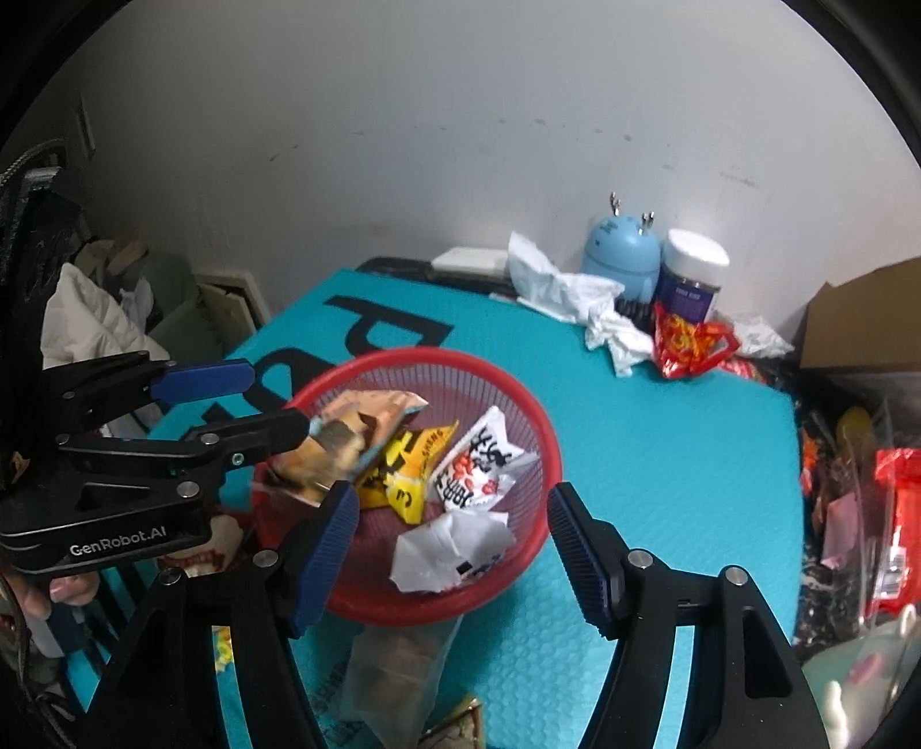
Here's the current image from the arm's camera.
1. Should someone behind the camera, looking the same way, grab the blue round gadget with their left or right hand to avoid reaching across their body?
right
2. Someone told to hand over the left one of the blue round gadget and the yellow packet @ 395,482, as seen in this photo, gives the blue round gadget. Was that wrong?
yes
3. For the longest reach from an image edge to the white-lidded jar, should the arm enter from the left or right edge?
left
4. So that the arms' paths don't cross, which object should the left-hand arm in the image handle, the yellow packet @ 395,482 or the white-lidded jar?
the yellow packet
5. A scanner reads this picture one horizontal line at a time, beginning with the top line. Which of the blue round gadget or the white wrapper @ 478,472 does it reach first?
the blue round gadget
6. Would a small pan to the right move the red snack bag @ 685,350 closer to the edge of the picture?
no
